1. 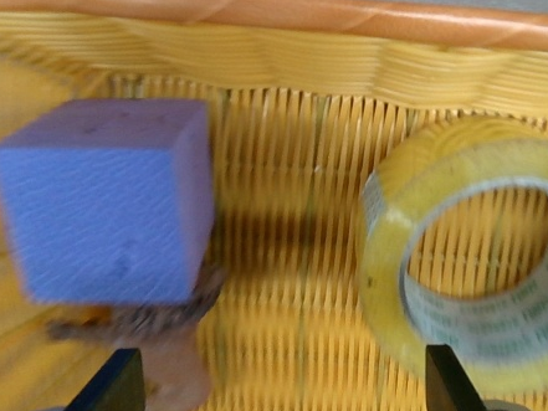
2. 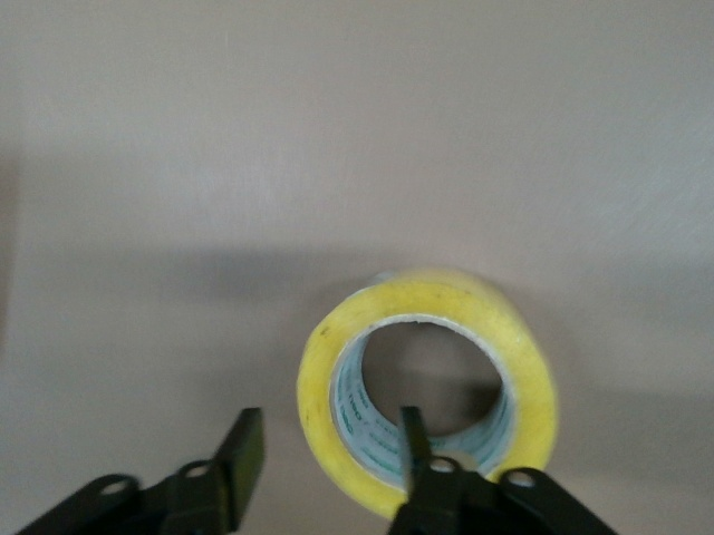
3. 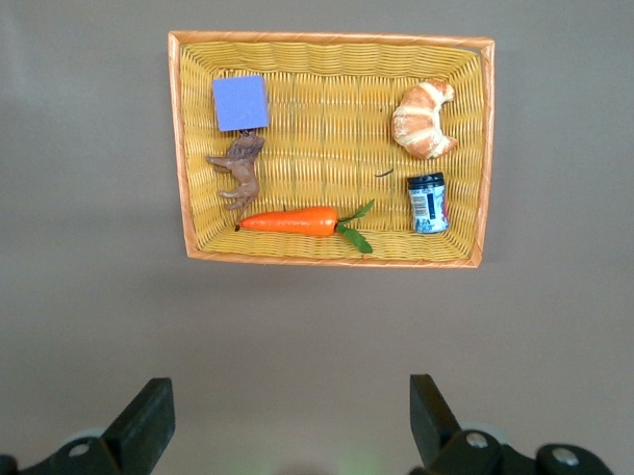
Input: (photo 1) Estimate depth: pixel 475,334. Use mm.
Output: 214
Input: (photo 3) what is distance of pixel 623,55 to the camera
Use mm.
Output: 525
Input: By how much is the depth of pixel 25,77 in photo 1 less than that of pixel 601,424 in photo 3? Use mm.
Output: 435
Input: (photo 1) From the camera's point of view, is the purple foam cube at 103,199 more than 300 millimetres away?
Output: no
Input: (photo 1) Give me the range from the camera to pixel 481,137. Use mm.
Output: 171
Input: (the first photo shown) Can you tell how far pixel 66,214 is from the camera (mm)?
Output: 172
